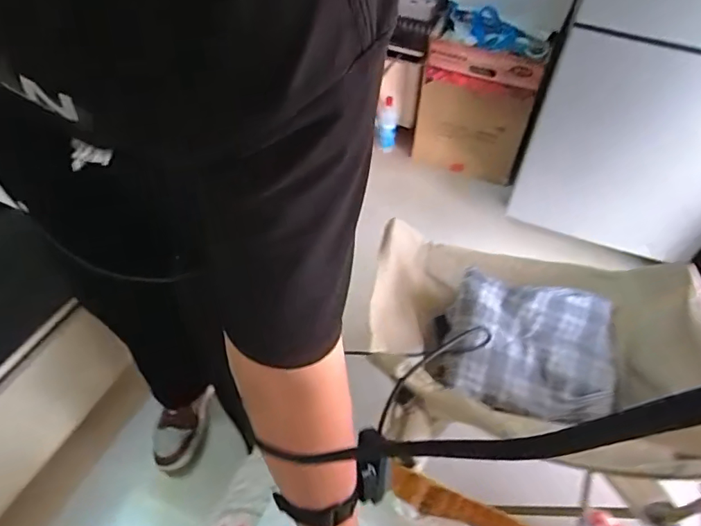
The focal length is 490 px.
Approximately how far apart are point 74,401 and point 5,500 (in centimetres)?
21.7

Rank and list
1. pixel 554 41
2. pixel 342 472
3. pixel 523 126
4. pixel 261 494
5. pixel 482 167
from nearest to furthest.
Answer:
pixel 342 472, pixel 261 494, pixel 554 41, pixel 523 126, pixel 482 167

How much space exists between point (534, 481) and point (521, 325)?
30.2 cm

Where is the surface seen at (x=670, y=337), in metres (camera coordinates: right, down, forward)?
(0.615, 0.143, 0.928)

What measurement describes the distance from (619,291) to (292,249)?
0.986m

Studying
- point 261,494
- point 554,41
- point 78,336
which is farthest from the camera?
point 554,41

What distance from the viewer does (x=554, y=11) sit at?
4.503ft

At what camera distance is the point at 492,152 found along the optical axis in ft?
5.707

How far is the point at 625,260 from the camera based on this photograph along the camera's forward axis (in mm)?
1478

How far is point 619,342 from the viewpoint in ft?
3.226

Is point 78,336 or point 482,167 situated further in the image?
point 482,167

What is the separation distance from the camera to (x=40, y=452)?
1.083 meters

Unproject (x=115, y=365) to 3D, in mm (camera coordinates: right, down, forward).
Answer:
(-547, 239, 1173)

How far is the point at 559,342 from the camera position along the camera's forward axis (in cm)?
91.7

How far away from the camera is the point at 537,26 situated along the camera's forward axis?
141.9cm

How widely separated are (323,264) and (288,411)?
12.9cm

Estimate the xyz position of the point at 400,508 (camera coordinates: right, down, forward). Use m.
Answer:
(0.069, 0.334, 0.669)

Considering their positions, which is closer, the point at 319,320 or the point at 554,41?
the point at 319,320

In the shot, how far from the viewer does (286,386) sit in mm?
353

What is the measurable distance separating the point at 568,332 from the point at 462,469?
0.384 metres

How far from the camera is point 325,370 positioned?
36.5 cm

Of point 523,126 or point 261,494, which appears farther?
point 523,126

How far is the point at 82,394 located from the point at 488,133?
143.5cm
